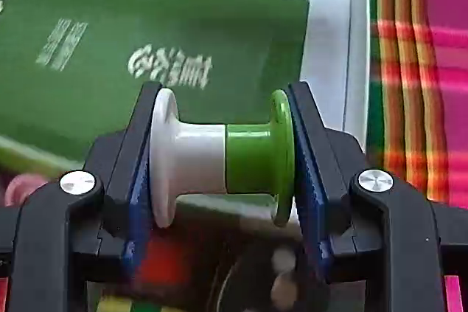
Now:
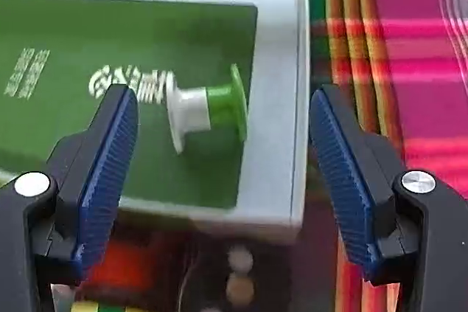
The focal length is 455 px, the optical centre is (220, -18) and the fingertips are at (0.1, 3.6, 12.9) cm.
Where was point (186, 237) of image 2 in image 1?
[226, 236]
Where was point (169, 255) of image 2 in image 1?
[207, 253]
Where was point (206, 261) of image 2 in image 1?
[247, 261]
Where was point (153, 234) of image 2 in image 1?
[192, 231]
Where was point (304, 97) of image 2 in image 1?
[358, 97]
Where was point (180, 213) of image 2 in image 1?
[231, 213]
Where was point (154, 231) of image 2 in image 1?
[193, 228]
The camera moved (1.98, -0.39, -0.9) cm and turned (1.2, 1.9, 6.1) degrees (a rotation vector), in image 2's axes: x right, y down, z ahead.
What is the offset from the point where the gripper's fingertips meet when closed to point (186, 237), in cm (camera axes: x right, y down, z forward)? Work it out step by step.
Match in image 1: (226, 236)
Lens distortion: too large to triangulate
Depth by eye ≈ 14.5 cm
Right of the camera ≈ -1.2 cm
Down from the camera ≈ 9.2 cm
Offset = (right, down, depth) - fingertips = (-1.2, 9.2, 14.5) - (0.1, 3.6, 12.9) = (-1.3, 5.6, 1.6) cm
Would the fingertips close on that exact spot? no
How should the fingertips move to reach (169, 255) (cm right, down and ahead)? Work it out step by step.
Match in image 1: (207, 253)
Lens distortion: too large to triangulate
Depth by eye ≈ 14.0 cm
Right of the camera ≈ -1.8 cm
Down from the camera ≈ 9.7 cm
Offset = (right, down, depth) - fingertips = (-1.8, 9.7, 14.0) - (0.1, 3.6, 12.9) = (-1.9, 6.1, 1.1) cm
Would the fingertips close on that exact spot? no
